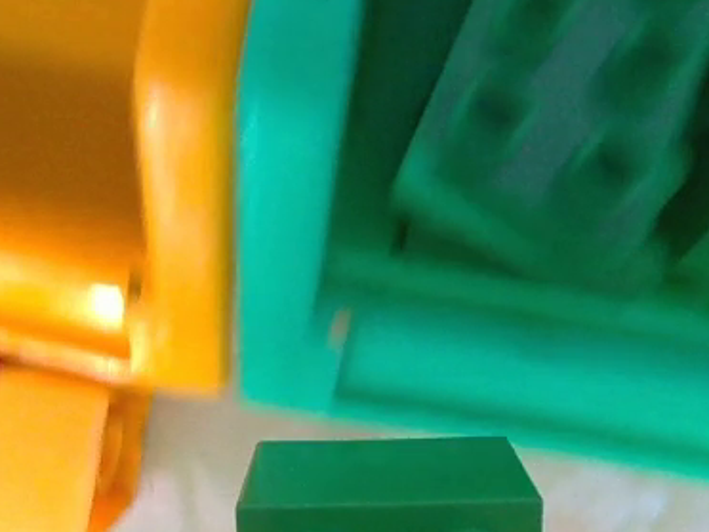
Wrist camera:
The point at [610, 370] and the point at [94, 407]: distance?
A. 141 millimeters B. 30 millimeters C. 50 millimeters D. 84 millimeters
D. 84 millimeters

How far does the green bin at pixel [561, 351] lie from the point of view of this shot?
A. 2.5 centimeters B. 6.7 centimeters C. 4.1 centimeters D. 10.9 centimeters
D. 10.9 centimeters

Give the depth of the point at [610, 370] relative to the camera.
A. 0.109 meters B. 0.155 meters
A. 0.109 meters

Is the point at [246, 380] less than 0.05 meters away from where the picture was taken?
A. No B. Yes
A. No

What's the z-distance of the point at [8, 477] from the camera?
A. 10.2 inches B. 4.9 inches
B. 4.9 inches

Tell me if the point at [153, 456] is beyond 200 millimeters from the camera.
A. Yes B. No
B. No

